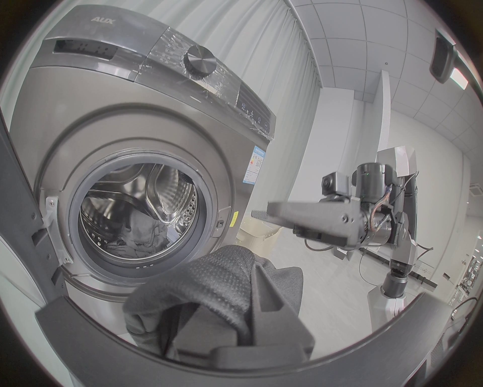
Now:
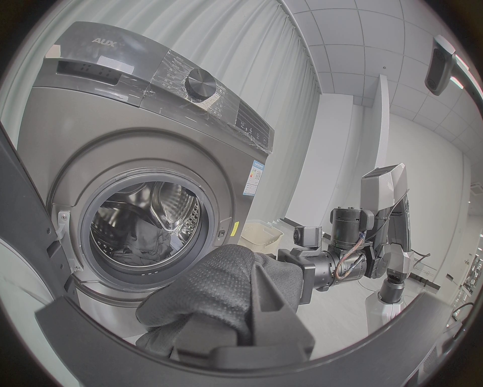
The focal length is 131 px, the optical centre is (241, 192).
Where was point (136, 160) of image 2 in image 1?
[128, 139]
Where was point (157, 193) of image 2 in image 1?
[153, 183]
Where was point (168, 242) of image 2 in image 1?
[164, 234]
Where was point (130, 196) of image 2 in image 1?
[125, 186]
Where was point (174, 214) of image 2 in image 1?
[172, 205]
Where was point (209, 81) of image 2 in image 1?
[209, 57]
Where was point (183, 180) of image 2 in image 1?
[179, 163]
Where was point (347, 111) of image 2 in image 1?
[347, 106]
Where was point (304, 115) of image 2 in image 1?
[304, 108]
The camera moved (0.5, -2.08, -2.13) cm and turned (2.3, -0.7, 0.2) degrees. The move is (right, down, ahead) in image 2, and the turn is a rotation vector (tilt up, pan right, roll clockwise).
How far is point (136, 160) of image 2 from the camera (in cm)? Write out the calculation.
Match in image 1: (128, 139)
Lens distortion: too large to triangulate
Depth ≈ 18.1 cm
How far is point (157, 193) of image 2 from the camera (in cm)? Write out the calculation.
Match in image 1: (153, 183)
Lens distortion: too large to triangulate
Depth ≈ 47.5 cm
